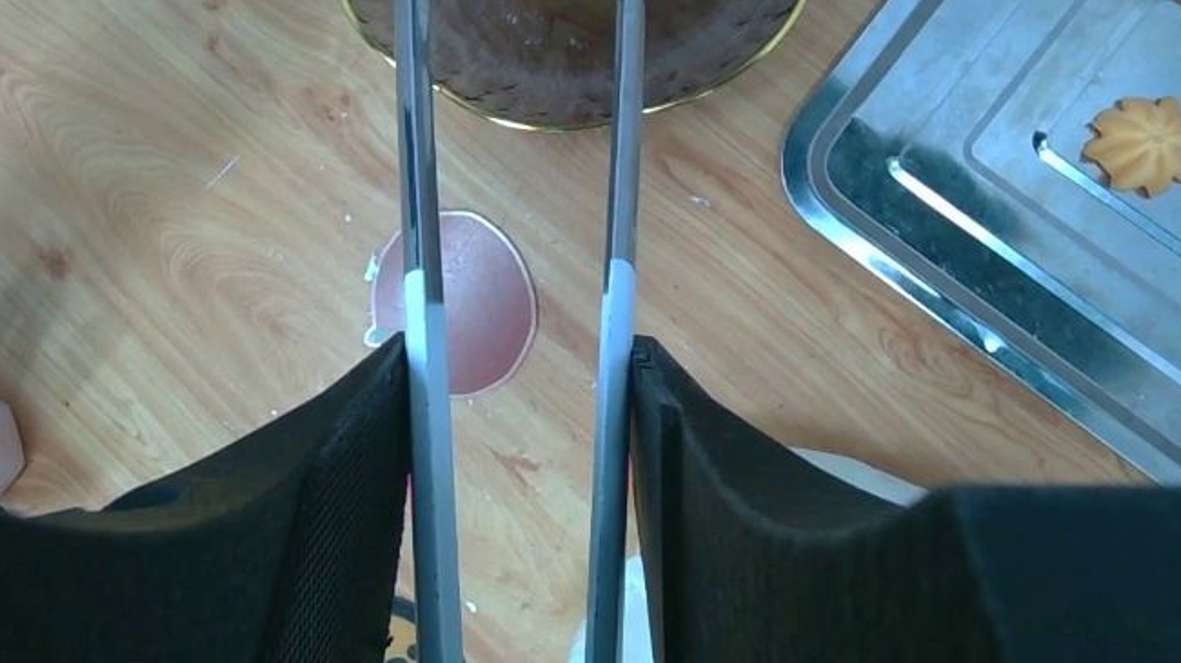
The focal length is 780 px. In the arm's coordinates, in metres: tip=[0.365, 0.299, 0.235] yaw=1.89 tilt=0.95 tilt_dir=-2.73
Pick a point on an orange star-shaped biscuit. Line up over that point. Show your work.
Orange star-shaped biscuit: pixel (1145, 142)
Spot straight below the gripper: (607, 328)
Gap right in the picture ≈ 0.229 m
Gap up in the picture ≈ 0.079 m
Picture right, in the arm's axes = (cos(yaw), sin(yaw)) = (cos(1.89), sin(1.89)) = (-0.314, 0.949)
Picture up, in the arm's axes = (-sin(yaw), cos(yaw)) = (-0.949, -0.314)
Move = gap right · picture right + gap up · picture up = 0.229 · (-0.314, 0.949) + 0.079 · (-0.949, -0.314) = (-0.147, 0.193) m
New position = tip + move = (0.365, 0.299) + (-0.147, 0.193) = (0.218, 0.492) m
Length of the move = √((-0.147)² + 0.193²) = 0.243 m
Lined up already (within 0.02 m)? 0.243 ≥ 0.02, so no
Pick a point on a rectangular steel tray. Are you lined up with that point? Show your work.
Rectangular steel tray: pixel (1145, 302)
Spot straight below the gripper: (607, 328)
Gap right in the picture ≈ 0.230 m
Gap up in the picture ≈ 0.012 m
Picture right, in the arm's axes = (cos(yaw), sin(yaw)) = (cos(1.89), sin(1.89)) = (-0.314, 0.949)
Picture up, in the arm's axes = (-sin(yaw), cos(yaw)) = (-0.949, -0.314)
Move = gap right · picture right + gap up · picture up = 0.230 · (-0.314, 0.949) + 0.012 · (-0.949, -0.314) = (-0.084, 0.215) m
New position = tip + move = (0.365, 0.299) + (-0.084, 0.215) = (0.281, 0.514) m
Length of the move = √((-0.084)² + 0.215²) = 0.231 m
Lined up (within 0.02 m)? 0.231 ≥ 0.02, so no
